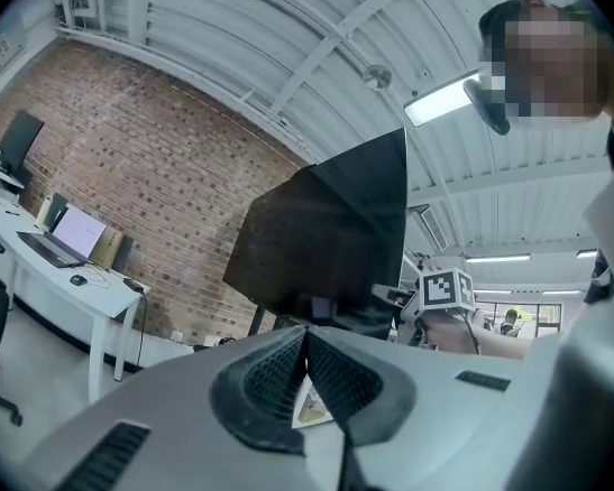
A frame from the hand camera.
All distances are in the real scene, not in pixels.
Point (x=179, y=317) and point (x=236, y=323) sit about 47.6 cm from each other.
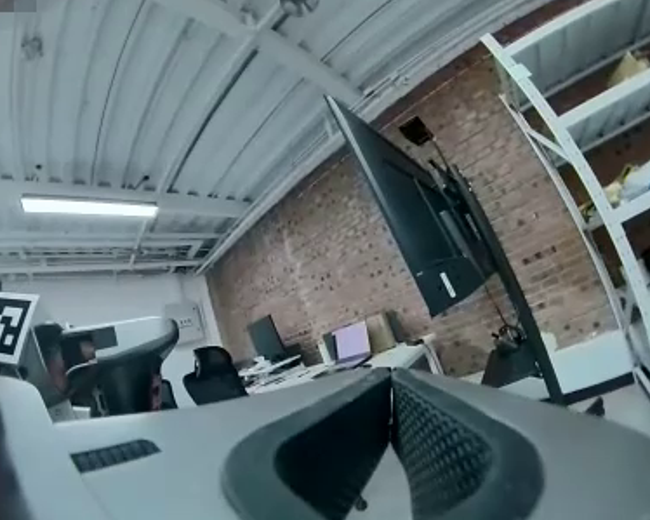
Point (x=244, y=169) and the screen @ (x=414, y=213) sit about 259.0 cm from each other.
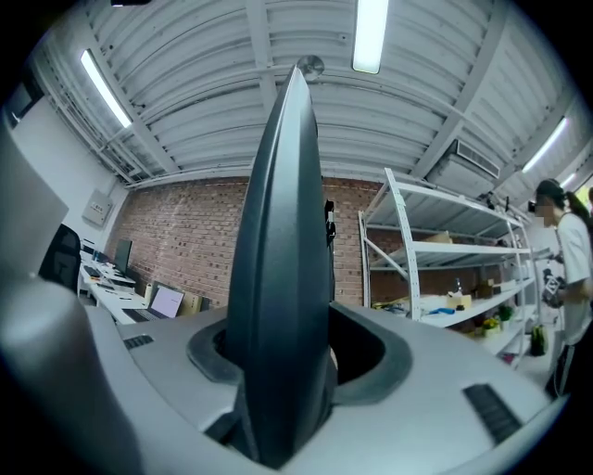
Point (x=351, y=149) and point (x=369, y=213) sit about 99.7 cm from each other.
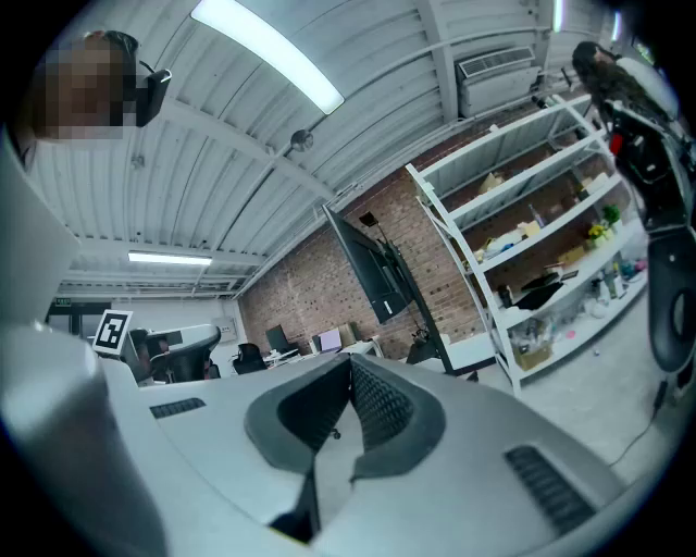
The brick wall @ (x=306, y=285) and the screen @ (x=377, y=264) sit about 183.3 cm from each other.
